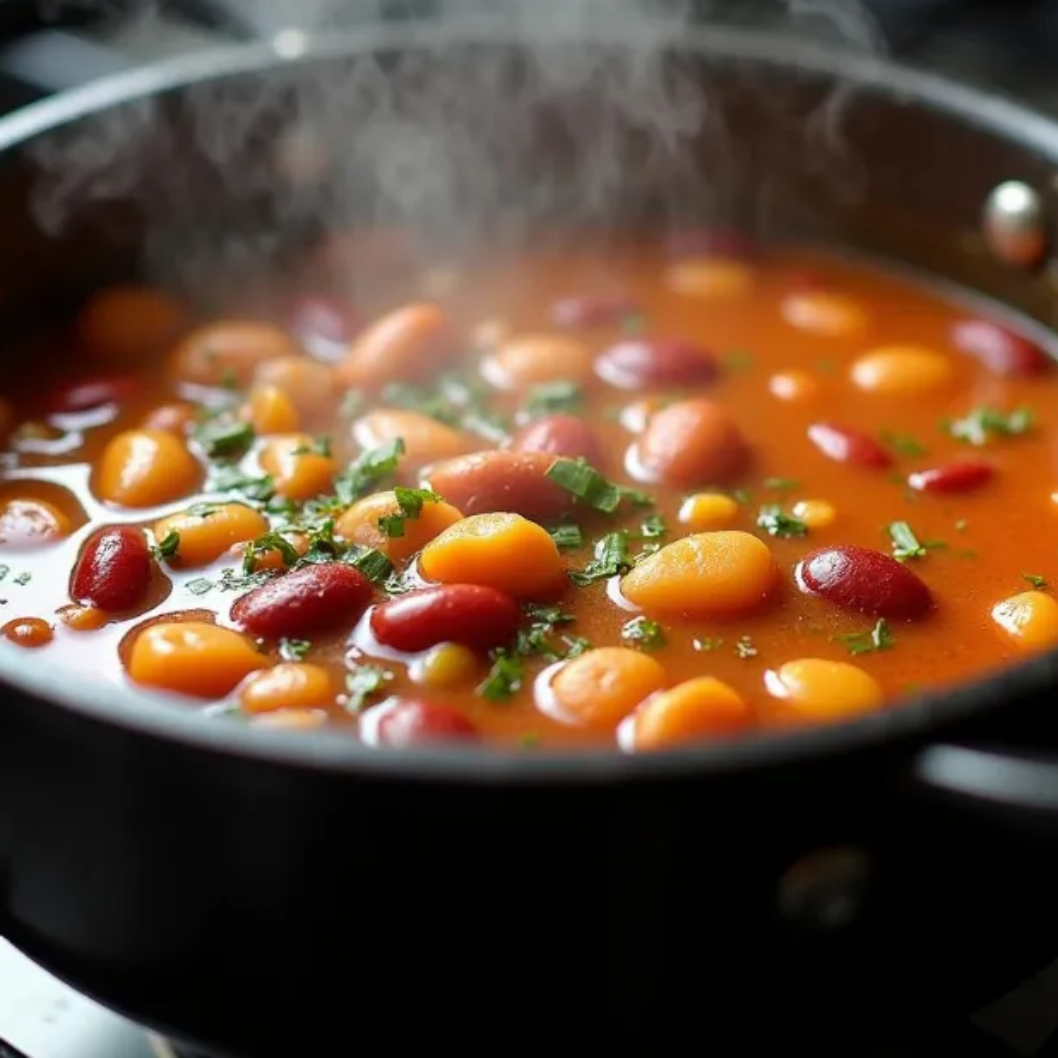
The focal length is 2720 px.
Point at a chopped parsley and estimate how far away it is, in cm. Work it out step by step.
Position in the image: (593, 485)
Opposite edges: (548, 468), (647, 505)
Apparent size = √((647 - 548)² + (505 - 468)²) = 106 px
Physical size ≈ 1.6 cm
Depth = focal length · physical size / apparent size = 2720 · 1.6 / 106 = 41.1 cm
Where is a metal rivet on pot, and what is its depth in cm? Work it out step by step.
Position in the image: (826, 889)
Opposite edges: (784, 915), (868, 861)
Apparent size = √((868 - 784)² + (915 - 861)²) = 100 px
Physical size ≈ 1.1 cm
Depth = focal length · physical size / apparent size = 2720 · 1.1 / 100 = 29.9 cm
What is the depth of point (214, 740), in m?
0.295
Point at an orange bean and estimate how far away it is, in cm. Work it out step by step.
Position in the image: (702, 576)
Opposite edges: (622, 589), (772, 564)
Apparent size = √((772 - 622)² + (589 - 564)²) = 152 px
Physical size ≈ 2.2 cm
Depth = focal length · physical size / apparent size = 2720 · 2.2 / 152 = 39.4 cm
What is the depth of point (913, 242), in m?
0.484
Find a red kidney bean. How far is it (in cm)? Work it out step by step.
Position in the image: (500, 483)
Opposite edges: (425, 475), (574, 499)
Apparent size = √((574 - 425)² + (499 - 475)²) = 151 px
Physical size ≈ 2.2 cm
Depth = focal length · physical size / apparent size = 2720 · 2.2 / 151 = 39.6 cm
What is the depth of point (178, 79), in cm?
45.3
